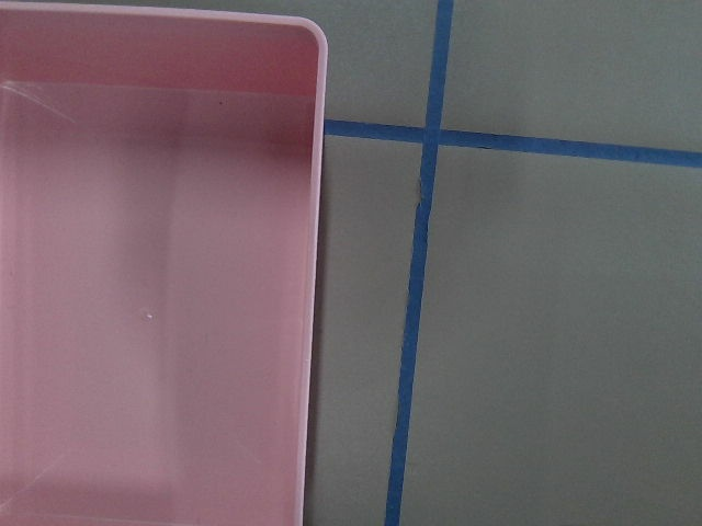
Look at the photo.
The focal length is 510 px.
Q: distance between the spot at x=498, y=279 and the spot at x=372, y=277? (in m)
0.086 metres
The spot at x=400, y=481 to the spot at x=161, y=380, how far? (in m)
0.182 metres
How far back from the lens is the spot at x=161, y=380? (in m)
0.355 metres
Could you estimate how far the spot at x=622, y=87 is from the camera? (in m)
0.338 metres
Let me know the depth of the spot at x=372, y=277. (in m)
0.348 metres
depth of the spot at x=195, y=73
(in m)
0.315 metres
